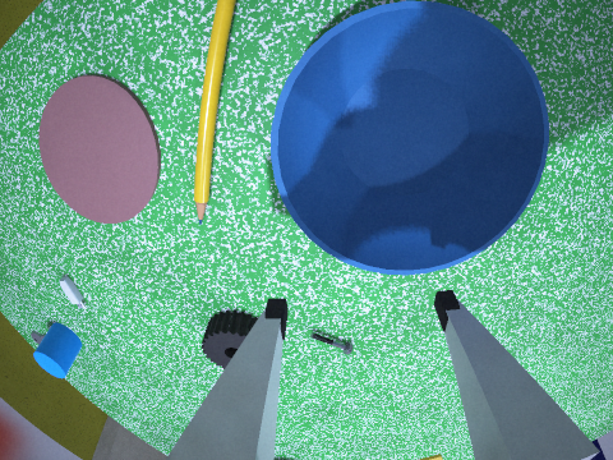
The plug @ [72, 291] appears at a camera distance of 22.2 cm.
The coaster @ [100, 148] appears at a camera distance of 16.5 cm.
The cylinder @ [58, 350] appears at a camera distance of 23.7 cm.
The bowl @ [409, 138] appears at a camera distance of 15.7 cm.
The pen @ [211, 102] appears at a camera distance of 14.8 cm.
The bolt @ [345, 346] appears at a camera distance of 23.5 cm.
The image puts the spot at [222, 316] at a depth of 22.7 cm.
